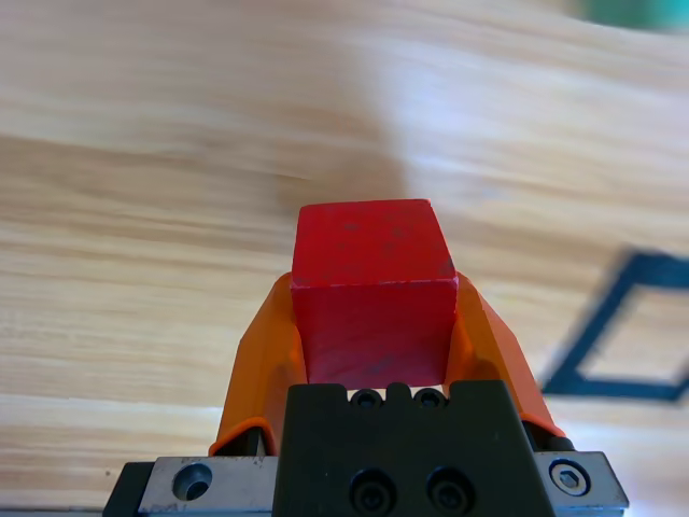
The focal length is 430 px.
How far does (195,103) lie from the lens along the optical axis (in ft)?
0.466

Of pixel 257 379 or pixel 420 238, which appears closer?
pixel 257 379

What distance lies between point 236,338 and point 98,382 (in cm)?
7.8

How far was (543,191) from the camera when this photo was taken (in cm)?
17.0

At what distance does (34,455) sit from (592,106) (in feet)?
1.080

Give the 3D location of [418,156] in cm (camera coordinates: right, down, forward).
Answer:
(2.8, -3.9, 15.8)

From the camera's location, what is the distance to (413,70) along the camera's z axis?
0.141 m

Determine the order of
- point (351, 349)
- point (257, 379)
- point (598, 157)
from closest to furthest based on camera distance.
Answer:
point (257, 379) → point (351, 349) → point (598, 157)

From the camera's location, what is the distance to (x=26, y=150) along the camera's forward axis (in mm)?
146

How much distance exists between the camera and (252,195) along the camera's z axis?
6.38 inches

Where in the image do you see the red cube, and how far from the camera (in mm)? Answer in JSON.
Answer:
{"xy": [374, 292], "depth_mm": 110}

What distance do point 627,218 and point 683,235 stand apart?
3.2 centimetres

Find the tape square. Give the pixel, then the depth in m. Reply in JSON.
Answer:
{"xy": [624, 335], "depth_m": 0.221}

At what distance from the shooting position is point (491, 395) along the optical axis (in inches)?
3.14

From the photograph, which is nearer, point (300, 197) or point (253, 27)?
point (253, 27)

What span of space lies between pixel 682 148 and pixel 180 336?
0.227 metres

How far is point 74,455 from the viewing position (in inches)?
9.66

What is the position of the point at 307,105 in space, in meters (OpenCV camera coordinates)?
(-0.012, -0.054, 0.145)

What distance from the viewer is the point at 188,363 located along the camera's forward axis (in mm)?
210
